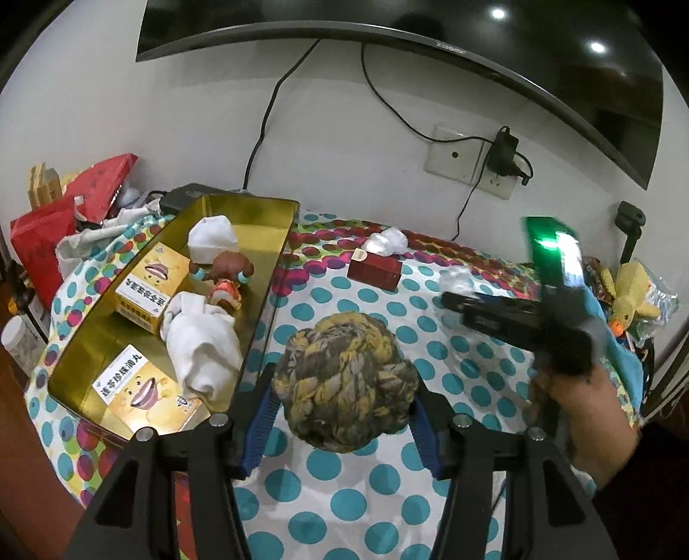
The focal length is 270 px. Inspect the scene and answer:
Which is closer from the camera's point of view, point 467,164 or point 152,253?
point 152,253

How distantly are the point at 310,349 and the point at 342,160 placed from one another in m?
0.396

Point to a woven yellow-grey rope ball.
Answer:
(346, 381)

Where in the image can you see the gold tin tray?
(267, 275)

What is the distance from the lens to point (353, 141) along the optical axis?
1.232 ft

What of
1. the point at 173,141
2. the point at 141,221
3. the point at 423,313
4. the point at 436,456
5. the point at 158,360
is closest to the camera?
the point at 436,456

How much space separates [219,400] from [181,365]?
3.4cm

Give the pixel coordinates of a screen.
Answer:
(430, 51)

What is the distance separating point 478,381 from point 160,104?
68.5 centimetres

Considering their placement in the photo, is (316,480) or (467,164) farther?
(467,164)

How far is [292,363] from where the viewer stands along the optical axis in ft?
0.283

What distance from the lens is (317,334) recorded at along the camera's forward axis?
90mm

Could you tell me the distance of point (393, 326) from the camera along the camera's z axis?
274mm

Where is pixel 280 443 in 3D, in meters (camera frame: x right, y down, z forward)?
(-0.043, 0.104, 0.165)

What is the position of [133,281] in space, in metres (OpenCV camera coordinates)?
(-0.190, -0.014, 0.188)

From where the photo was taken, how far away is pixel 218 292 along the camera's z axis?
227 millimetres

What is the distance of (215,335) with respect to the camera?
0.520ft

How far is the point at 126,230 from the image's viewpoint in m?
0.313

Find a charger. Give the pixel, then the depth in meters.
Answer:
(504, 152), 0.301 meters

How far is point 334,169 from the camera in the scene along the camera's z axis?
16.10 inches

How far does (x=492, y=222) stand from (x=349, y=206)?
27.1cm

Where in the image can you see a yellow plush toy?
[631,290]
